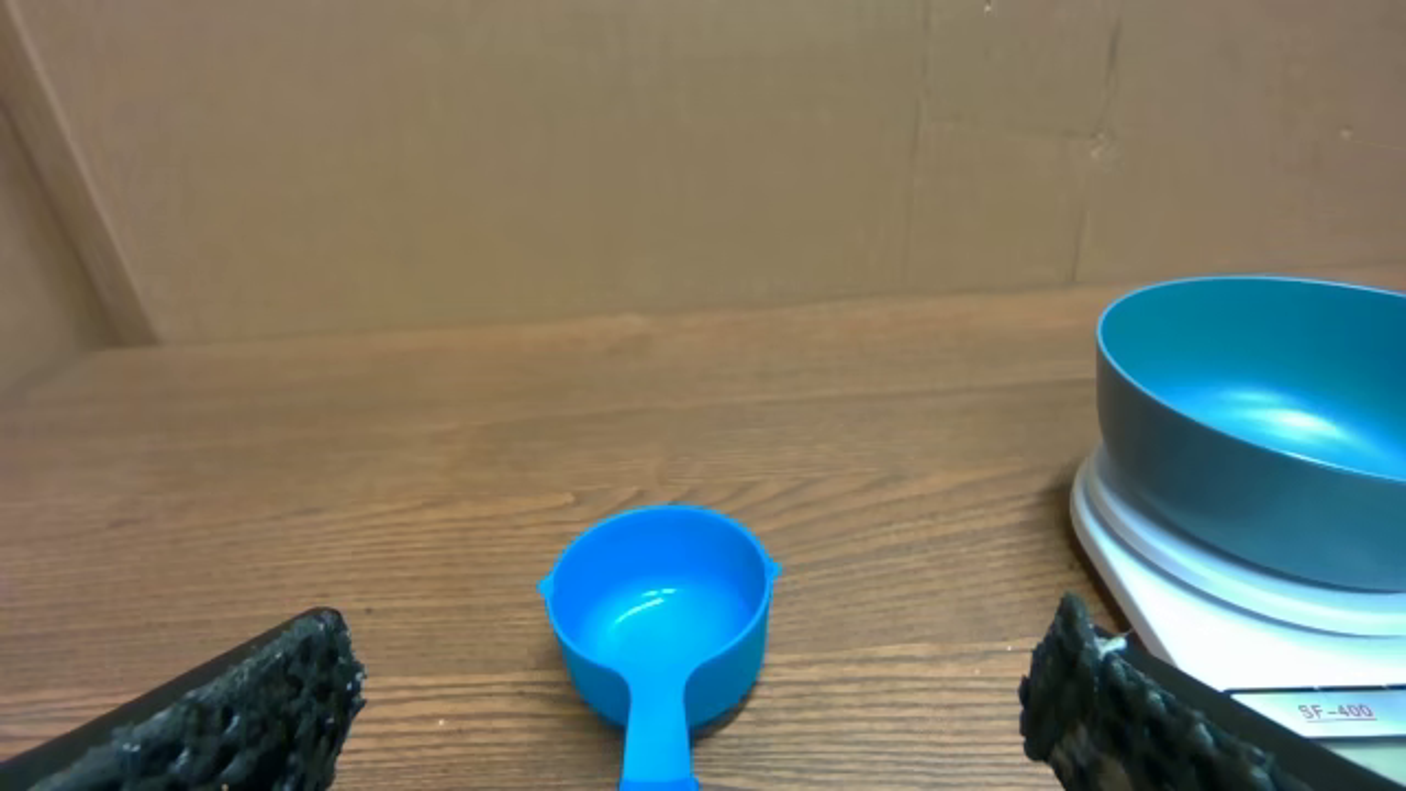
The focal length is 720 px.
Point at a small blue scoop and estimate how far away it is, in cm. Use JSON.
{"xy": [655, 585], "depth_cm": 31.9}
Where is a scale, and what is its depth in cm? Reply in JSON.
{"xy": [1286, 640], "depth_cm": 25.9}
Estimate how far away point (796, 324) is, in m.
0.575
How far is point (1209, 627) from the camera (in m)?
0.267
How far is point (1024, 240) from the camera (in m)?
0.594
